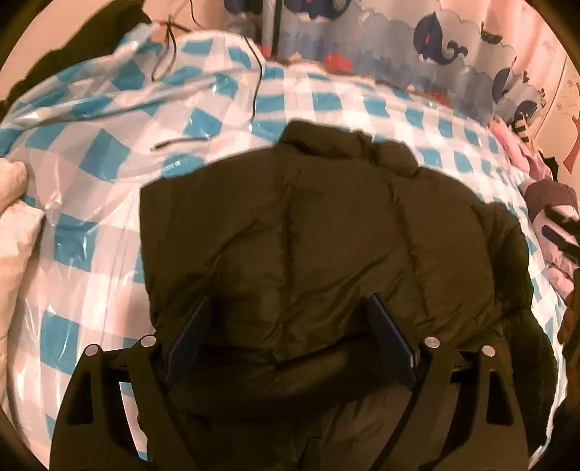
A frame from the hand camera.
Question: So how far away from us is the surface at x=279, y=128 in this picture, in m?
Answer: Close to 0.317 m.

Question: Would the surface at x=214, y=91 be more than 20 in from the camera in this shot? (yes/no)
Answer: no

